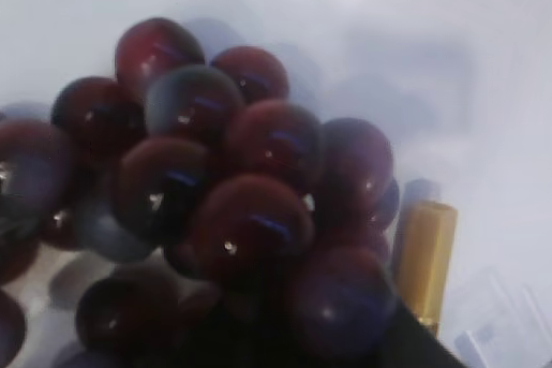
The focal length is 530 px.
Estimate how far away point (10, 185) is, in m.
0.093
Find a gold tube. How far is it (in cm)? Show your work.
Position in the image: (428, 224)
Edges: (399, 262), (447, 269)
Size in the image = √((447 - 399)² + (269 - 262)²) = 49 px
True size ≈ 1.3 cm
Depth = focal length × true size / size in the image = 530 × 1.3 / 49 = 14.1 cm
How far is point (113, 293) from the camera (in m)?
0.114
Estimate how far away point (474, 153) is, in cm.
15.2
